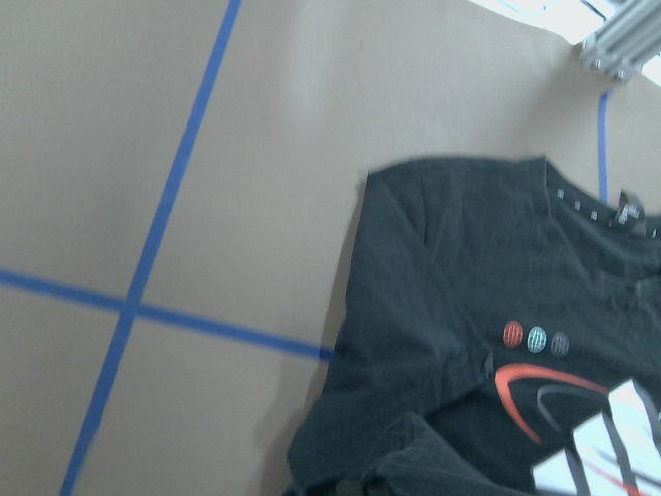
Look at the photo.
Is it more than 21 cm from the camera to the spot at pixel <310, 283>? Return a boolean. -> True
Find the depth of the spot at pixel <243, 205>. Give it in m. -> 0.372
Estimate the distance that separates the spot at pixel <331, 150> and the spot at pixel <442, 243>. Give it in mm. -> 123
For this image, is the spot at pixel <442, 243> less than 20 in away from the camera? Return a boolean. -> True
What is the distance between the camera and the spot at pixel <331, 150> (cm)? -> 41.1
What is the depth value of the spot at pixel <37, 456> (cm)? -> 28.5
